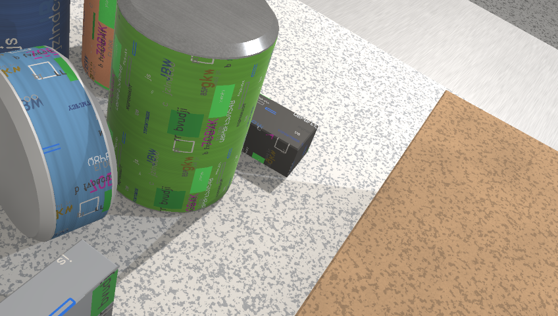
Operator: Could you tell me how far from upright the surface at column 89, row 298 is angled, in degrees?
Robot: 0
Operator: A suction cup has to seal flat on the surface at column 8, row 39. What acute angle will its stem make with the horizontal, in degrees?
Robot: 0
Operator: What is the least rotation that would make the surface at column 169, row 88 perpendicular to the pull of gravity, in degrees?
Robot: 90
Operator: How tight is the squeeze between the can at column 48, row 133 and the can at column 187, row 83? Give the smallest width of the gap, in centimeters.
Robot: 2
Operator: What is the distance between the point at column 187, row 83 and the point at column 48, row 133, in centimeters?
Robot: 6
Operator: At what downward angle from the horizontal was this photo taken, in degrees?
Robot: 41
